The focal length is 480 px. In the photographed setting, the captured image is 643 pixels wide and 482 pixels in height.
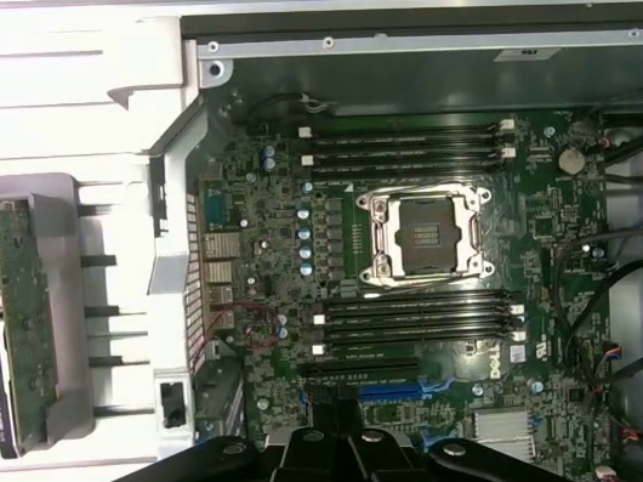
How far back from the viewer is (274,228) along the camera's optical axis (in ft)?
1.178

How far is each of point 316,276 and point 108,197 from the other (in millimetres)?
174

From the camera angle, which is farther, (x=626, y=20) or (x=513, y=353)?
(x=513, y=353)

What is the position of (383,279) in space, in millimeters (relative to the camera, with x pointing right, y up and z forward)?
(47, -29, 361)

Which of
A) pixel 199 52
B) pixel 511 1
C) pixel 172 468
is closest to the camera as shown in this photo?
pixel 172 468

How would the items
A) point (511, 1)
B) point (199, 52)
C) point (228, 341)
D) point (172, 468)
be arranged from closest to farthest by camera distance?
point (172, 468), point (199, 52), point (228, 341), point (511, 1)

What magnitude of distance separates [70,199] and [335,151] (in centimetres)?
20.7

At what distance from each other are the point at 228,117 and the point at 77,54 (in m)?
0.176

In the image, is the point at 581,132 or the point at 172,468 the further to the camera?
the point at 581,132

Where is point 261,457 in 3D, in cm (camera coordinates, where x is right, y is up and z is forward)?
(-1.3, -4.7, 10.1)

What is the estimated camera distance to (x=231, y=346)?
1.171ft

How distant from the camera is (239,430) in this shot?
0.321m

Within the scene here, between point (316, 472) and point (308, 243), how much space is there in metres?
0.274

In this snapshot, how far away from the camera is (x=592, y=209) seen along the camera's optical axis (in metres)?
0.372

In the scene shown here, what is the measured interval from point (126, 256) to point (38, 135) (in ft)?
0.382

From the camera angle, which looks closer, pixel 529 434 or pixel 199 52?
pixel 199 52

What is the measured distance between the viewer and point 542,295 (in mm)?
369

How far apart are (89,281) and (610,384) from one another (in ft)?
1.369

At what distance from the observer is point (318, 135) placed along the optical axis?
0.355 metres

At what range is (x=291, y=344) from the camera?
0.360m

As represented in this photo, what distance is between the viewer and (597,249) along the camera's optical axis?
369 millimetres

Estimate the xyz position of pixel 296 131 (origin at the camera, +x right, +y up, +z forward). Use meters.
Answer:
(-0.019, 0.081, 0.358)

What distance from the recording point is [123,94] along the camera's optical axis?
0.213 metres
